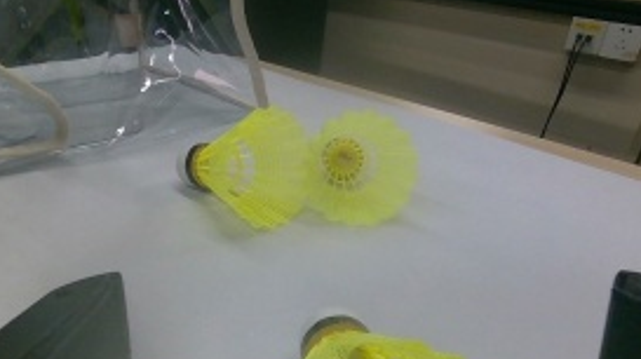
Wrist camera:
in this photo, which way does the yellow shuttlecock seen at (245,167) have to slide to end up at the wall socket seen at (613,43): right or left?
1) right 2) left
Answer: 1)
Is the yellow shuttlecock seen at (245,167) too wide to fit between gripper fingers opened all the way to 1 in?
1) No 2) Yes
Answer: 2)
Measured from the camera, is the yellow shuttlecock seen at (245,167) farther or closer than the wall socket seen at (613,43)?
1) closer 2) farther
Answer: 1)
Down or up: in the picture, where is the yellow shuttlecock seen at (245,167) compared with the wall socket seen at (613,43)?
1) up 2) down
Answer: 2)
